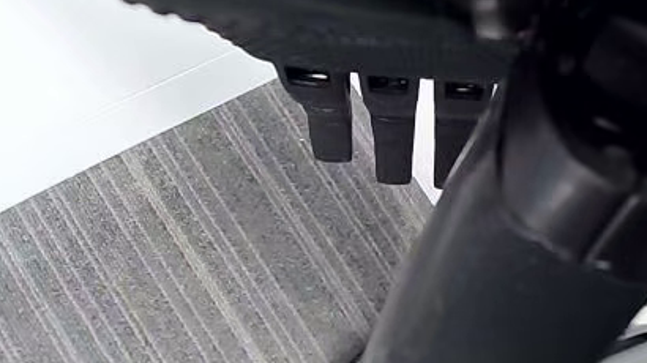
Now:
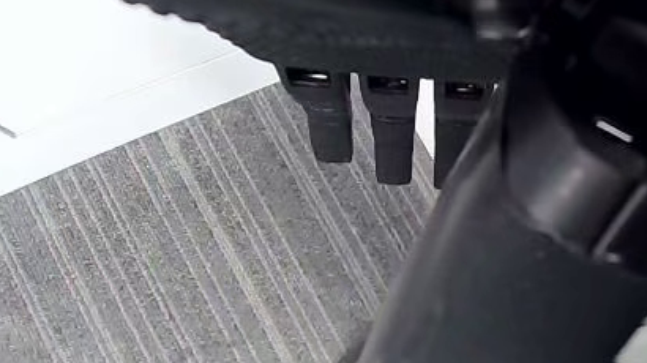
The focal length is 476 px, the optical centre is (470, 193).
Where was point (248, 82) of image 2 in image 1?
[213, 98]
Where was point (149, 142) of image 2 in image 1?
[111, 166]
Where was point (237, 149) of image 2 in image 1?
[203, 166]
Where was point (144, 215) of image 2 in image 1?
[112, 241]
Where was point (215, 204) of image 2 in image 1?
[184, 224]
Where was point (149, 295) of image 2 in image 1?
[122, 323]
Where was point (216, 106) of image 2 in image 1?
[179, 124]
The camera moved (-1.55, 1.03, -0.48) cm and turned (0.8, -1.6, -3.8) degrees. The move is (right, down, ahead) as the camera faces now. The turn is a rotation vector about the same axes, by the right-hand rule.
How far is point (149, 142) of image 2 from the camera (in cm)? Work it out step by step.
Same point in image 1: (111, 166)
Lens distortion: small
With the camera's turn undone = (111, 166) rotated by (-0.8, 1.6, 3.8) degrees = (134, 150)
Disparity in x = 134 − 149 = -15 px
Pixels from centre = 134 − 470 = -336 px
Depth = (focal length × move right − pixels from centre × move ahead) ÷ disparity = (476 × (-1.55) − (-336) × (-0.48)) ÷ (-15) = (-737.8 − 161.28) ÷ (-15) = -899.08 ÷ (-15) = 59.9 cm
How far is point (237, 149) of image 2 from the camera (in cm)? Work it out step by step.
Same point in image 1: (203, 166)
Lens distortion: small
With the camera's turn undone = (203, 166) rotated by (-0.8, 1.6, 3.8) degrees = (223, 156)
Disparity in x = 223 − 237 = -14 px
Pixels from centre = 223 − 470 = -247 px
Depth = (focal length × move right − pixels from centre × move ahead) ÷ disparity = (476 × (-1.55) − (-247) × (-0.48)) ÷ (-14) = (-737.8 − 118.56) ÷ (-14) = -856.36 ÷ (-14) = 61.2 cm
